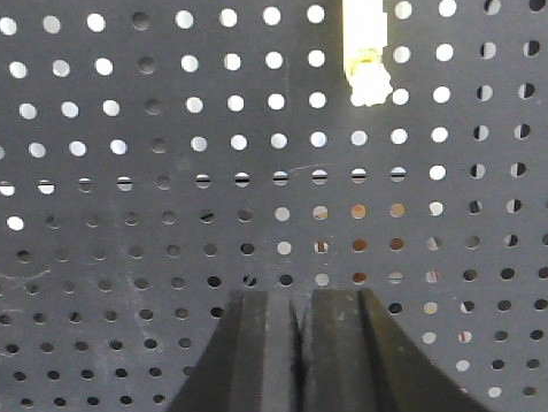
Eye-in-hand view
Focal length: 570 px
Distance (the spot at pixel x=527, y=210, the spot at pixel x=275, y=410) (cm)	18.7
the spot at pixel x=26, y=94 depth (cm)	22.3
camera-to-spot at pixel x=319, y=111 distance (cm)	22.0
